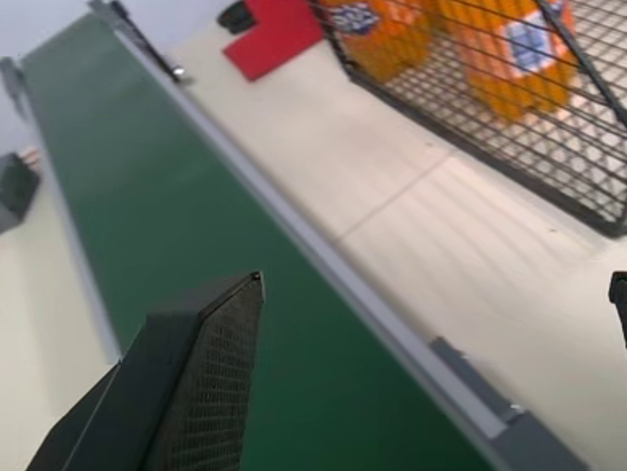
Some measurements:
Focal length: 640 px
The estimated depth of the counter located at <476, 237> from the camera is 31 cm.
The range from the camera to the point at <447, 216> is 33 cm.
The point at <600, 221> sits 28 cm from the camera.
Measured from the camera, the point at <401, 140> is 39 cm away.
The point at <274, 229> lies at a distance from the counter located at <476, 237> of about 12 cm.
